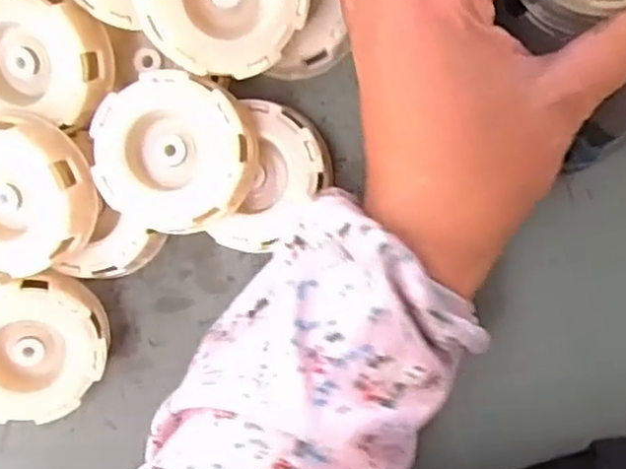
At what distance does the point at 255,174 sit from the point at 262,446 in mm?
109

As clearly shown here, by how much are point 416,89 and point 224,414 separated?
13.0cm

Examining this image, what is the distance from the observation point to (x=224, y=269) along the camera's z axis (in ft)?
1.03

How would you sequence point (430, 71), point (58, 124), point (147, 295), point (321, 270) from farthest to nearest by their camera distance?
1. point (147, 295)
2. point (58, 124)
3. point (321, 270)
4. point (430, 71)

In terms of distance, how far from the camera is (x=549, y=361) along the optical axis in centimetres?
29.5

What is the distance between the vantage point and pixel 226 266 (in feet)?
1.03

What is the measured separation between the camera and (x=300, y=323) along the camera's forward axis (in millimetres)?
246

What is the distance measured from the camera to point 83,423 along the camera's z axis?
0.32m

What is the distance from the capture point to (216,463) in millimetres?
245

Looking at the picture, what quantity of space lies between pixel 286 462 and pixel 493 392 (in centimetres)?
10.0

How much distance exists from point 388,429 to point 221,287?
0.11 m

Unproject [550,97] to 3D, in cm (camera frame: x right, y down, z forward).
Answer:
(7.6, -4.4, 22.9)

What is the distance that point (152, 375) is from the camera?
32.0cm

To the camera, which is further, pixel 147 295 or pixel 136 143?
pixel 147 295

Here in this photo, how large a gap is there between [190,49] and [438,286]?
123 millimetres

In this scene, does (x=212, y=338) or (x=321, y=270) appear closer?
(x=321, y=270)

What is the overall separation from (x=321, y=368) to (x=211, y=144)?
9.8 centimetres

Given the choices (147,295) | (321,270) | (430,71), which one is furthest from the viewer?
(147,295)

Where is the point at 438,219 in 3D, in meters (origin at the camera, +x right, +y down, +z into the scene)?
(0.041, -0.005, 0.234)

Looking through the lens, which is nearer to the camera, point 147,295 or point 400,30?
point 400,30

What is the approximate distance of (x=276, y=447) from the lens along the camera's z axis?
0.787 ft

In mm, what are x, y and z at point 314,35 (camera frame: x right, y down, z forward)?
(1, -80, 290)

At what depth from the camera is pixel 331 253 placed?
0.827ft
